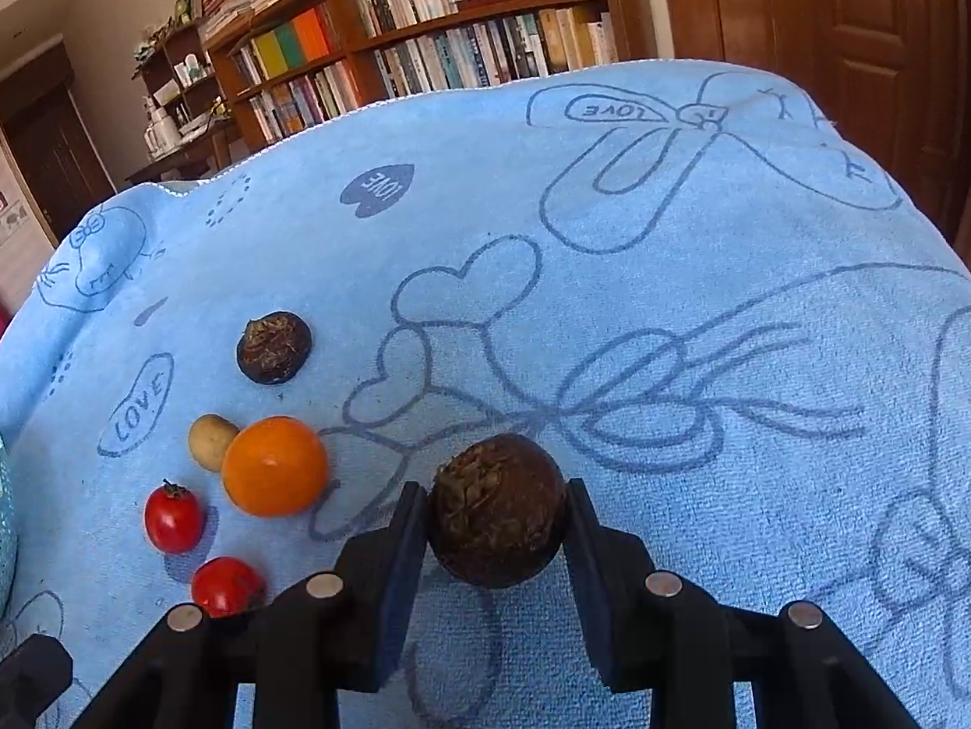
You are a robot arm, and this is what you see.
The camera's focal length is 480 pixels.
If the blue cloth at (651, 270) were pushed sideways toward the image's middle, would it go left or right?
left
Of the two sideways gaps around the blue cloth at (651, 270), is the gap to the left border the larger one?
yes
